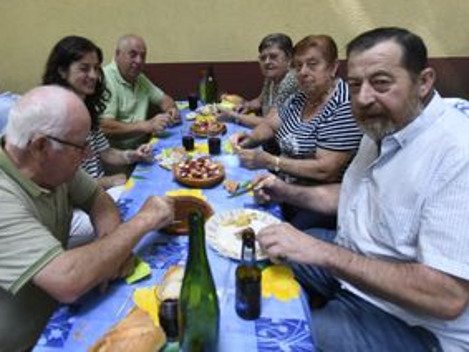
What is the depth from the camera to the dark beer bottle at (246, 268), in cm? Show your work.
Edges: (248, 227), (248, 320)
Physical size parallel to the image plane ≈ 24.8 cm
Apparent size = 320 - 227 = 93 px
Focal length ≈ 420 px
Distance from the camera = focal length · physical size / apparent size = 420 · 24.8 / 93 = 112.0 cm
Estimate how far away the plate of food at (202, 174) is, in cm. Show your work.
Edges: (172, 171), (225, 172)
Physical size parallel to the image plane ≈ 25.3 cm
Apparent size = √((225 - 172)² + (172 - 171)²) = 53 px
Distance from the camera = focal length · physical size / apparent size = 420 · 25.3 / 53 = 200.5 cm
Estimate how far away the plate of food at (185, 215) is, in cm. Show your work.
Edges: (160, 230), (212, 209)
Physical size parallel to the image plane ≈ 21.7 cm
Apparent size = √((212 - 160)² + (230 - 209)²) = 56 px
Distance from the camera = focal length · physical size / apparent size = 420 · 21.7 / 56 = 162.8 cm
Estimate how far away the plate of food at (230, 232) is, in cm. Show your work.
Edges: (205, 222), (280, 222)
Physical size parallel to the image plane ≈ 26.8 cm
Apparent size = 280 - 205 = 75 px
Distance from the camera = focal length · physical size / apparent size = 420 · 26.8 / 75 = 150.1 cm
